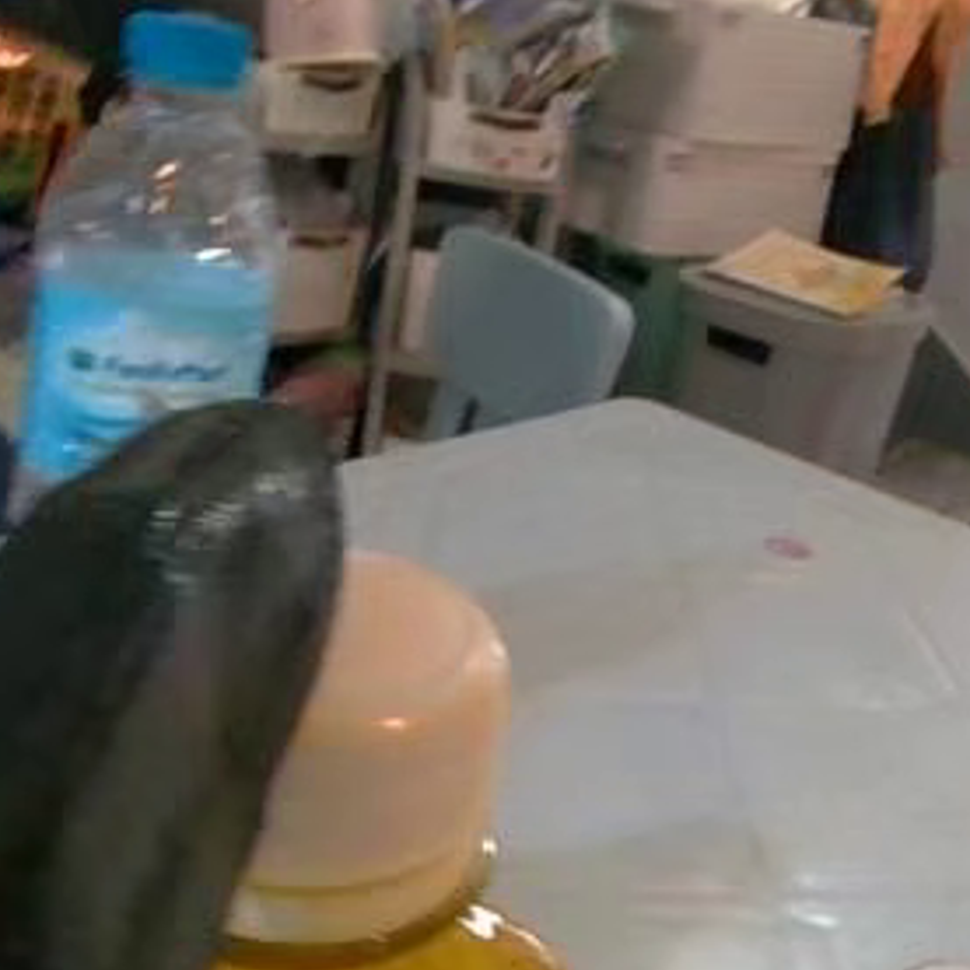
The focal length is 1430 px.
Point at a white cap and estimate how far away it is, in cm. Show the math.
Pixel: (379, 810)
Edge pixels: (337, 943), (455, 591)
Apparent size = √((455 − 337)² + (943 − 591)²) = 371 px
True size ≈ 2.9 cm
Depth = focal length × true size ÷ apparent size = 1430 × 2.9 ÷ 371 = 11.2 cm
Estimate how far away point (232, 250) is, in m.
0.353
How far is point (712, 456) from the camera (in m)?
0.810
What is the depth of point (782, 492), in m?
0.774
